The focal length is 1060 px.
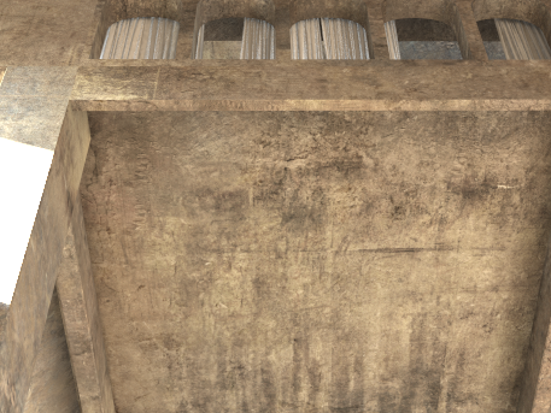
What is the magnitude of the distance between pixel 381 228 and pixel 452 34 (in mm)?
2427

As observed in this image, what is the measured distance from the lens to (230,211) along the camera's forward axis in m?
10.2

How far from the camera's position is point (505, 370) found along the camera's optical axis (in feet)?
37.6

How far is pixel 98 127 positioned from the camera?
31.8 ft

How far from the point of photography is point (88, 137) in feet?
31.6

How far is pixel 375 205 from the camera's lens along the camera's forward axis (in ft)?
33.4

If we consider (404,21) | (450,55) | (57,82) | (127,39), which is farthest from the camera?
(450,55)

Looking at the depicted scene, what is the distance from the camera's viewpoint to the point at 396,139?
9.75 m

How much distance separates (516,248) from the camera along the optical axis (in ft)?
34.4

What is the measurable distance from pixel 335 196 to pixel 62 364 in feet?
11.5

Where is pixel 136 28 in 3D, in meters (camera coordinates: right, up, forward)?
(-1.34, 1.72, 10.64)

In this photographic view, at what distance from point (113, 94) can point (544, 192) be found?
4.14m

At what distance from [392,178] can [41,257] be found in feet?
12.1

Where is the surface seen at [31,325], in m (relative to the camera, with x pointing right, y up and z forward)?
(-1.65, -0.82, 7.29)

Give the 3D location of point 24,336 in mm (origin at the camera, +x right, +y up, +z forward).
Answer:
(-1652, -865, 7083)

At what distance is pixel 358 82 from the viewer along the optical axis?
9092mm

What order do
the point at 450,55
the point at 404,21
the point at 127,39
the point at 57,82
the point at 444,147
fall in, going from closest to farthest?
the point at 57,82 → the point at 444,147 → the point at 127,39 → the point at 404,21 → the point at 450,55

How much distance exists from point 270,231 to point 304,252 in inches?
16.4

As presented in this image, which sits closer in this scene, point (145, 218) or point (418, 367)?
point (145, 218)

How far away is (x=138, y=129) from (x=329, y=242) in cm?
217

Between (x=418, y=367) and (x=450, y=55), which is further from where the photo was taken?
(x=450, y=55)

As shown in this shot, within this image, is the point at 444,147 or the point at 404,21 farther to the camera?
the point at 404,21

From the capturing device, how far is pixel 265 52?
33.5ft
